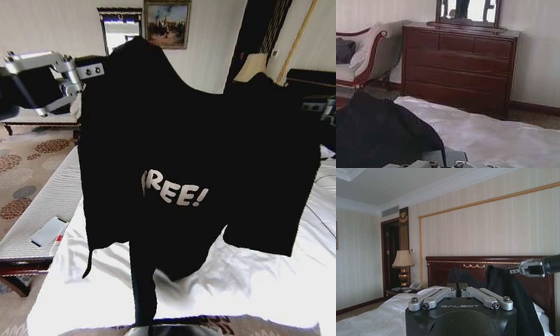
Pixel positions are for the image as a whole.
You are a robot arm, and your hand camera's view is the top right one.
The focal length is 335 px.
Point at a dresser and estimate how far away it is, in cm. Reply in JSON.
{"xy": [459, 65], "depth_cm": 336.6}
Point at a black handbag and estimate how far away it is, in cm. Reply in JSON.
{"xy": [337, 51], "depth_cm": 371.2}
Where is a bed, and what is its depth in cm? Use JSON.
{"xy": [539, 146], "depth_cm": 157.1}
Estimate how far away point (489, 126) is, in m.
1.71
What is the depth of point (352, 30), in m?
4.22
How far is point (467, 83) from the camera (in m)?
3.38
